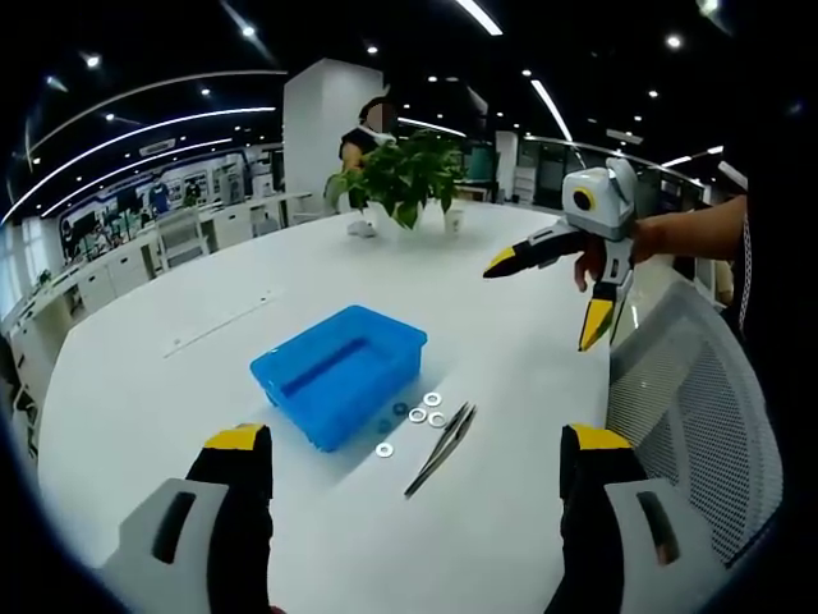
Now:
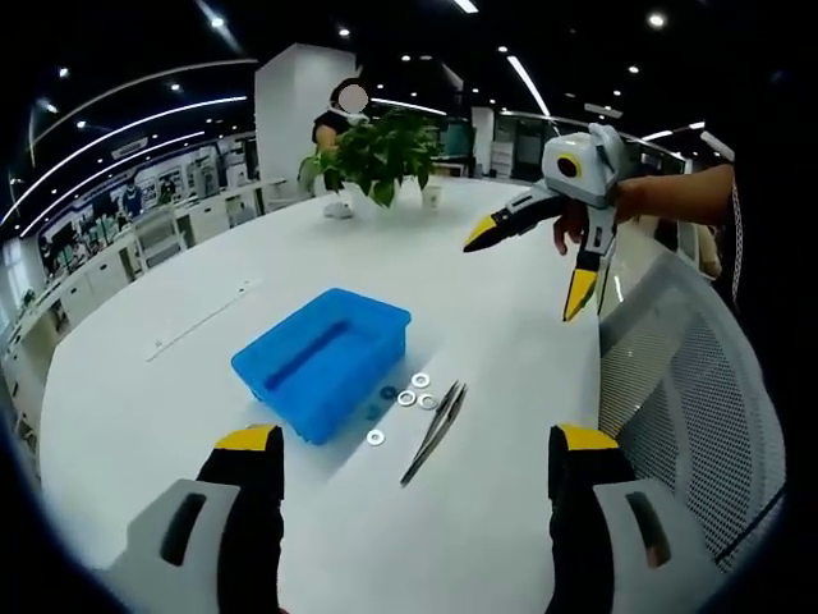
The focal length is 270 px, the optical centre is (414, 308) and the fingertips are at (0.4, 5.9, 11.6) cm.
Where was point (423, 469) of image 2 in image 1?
[428, 483]
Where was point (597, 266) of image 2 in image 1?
[613, 297]
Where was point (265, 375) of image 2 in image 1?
[282, 382]
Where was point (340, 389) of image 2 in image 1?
[354, 402]
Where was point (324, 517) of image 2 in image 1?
[328, 521]
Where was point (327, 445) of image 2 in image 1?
[338, 453]
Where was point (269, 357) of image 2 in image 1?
[288, 365]
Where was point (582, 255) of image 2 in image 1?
[598, 286]
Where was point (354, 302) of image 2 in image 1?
[374, 320]
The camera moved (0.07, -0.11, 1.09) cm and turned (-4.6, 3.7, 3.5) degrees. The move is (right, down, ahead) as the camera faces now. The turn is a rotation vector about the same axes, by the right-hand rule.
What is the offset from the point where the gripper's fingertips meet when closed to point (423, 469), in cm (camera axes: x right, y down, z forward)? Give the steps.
In image 1: (428, 483)
Lens distortion: too large to triangulate
Estimated depth ≈ 19.4 cm
Right of the camera ≈ 0.7 cm
Down from the camera ≈ 13.2 cm
From the fingertips = (right, down, depth) - fingertips = (0.7, 13.2, 19.4) - (0.4, 5.9, 11.6) = (0.3, 7.3, 7.8) cm
Is that point where the fingertips would close? no
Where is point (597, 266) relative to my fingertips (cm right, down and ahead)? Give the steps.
In image 1: (613, 297)
Lens distortion: too large to triangulate
Estimated depth ≈ 22.7 cm
Right of the camera ≈ 18.7 cm
Down from the camera ≈ -4.2 cm
From the fingertips = (right, down, depth) - fingertips = (18.7, -4.2, 22.7) - (0.4, 5.9, 11.6) = (18.3, -10.1, 11.1) cm
Is that point where the fingertips would close? no
